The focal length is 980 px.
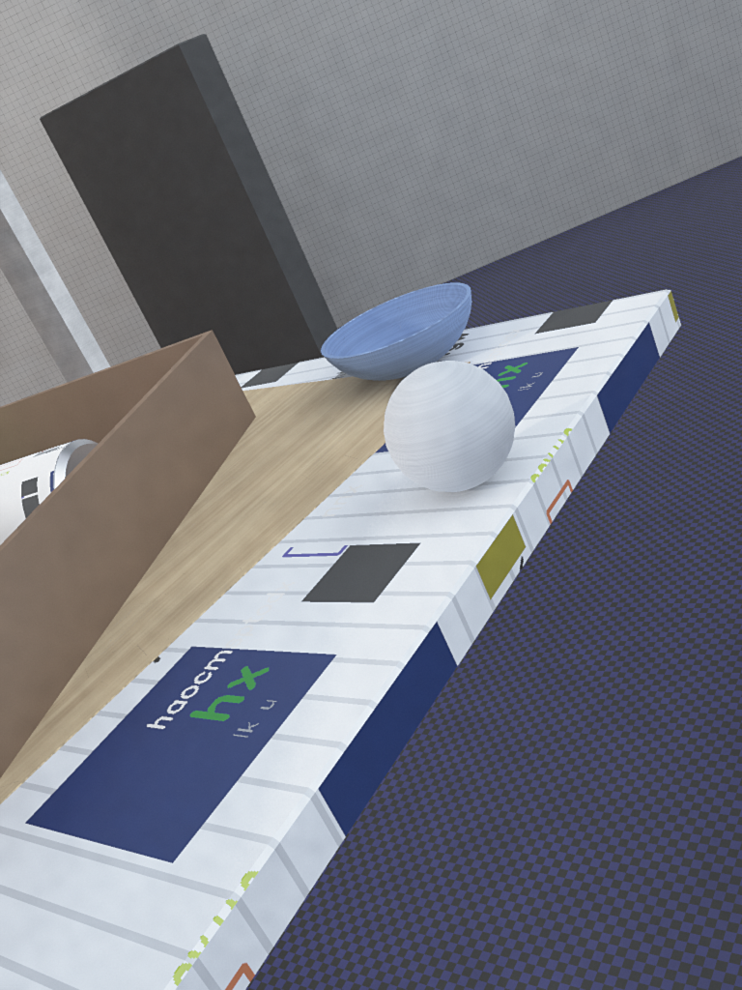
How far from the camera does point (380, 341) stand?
2.474 feet

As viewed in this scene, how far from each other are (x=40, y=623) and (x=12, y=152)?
10.060ft

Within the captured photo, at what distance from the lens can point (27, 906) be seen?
360 mm

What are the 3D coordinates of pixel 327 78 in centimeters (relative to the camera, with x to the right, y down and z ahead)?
(-13.9, -131.3, 310.1)

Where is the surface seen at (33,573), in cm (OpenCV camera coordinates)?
(-17.1, 4.0, 49.7)

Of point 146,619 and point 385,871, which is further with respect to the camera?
point 385,871

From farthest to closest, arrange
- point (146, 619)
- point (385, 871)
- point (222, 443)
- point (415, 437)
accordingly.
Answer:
point (385, 871)
point (222, 443)
point (146, 619)
point (415, 437)

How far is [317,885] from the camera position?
3.908 ft

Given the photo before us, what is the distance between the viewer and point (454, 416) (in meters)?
0.468

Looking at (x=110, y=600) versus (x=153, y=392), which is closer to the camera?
(x=110, y=600)

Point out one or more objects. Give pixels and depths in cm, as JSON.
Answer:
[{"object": "bowl", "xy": [397, 327], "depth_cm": 75.7}]

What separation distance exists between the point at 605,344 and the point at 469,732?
826mm

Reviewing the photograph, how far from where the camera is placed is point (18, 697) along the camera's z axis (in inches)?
18.40

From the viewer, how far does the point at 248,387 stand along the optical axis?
0.847 metres

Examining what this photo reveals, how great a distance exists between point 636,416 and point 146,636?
1571mm

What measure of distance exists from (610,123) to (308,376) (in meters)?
2.763

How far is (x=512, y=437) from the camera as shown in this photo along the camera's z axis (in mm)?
490

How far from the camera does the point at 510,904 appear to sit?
41.48 inches
